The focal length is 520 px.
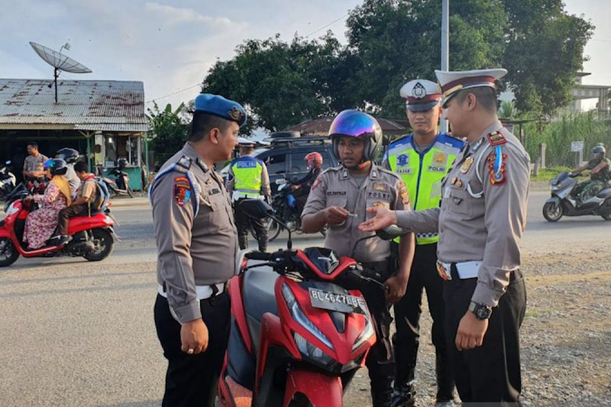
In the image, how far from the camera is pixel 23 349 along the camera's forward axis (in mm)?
4244

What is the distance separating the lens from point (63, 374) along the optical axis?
3.77m

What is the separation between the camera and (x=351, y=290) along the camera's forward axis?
2477 mm

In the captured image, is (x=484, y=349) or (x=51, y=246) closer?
(x=484, y=349)

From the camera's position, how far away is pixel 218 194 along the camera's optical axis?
244 cm

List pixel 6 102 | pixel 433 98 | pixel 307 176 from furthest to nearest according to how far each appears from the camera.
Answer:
pixel 6 102, pixel 307 176, pixel 433 98

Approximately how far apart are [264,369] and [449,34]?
63.2ft

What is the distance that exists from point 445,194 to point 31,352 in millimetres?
3517

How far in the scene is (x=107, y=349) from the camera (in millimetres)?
4241

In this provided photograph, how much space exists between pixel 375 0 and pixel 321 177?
23.3 metres

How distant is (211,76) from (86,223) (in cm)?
2456

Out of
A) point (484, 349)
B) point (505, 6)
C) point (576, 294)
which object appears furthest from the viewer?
point (505, 6)

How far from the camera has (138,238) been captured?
9.60 meters

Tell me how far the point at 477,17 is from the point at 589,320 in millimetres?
18939

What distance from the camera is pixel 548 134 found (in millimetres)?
32798

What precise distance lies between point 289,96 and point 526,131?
16.0 meters

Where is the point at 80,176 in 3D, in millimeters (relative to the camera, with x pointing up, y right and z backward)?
(396, -3322, -7778)

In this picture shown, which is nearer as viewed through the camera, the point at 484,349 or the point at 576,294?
the point at 484,349

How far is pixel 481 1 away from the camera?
68.7 feet

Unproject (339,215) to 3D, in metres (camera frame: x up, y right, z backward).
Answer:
(-0.06, 0.18, -2.81)

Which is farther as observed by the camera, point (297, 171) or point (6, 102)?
point (6, 102)

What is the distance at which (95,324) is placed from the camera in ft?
15.9

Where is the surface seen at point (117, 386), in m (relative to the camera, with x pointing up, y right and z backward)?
(-1.24, -1.27, -3.57)
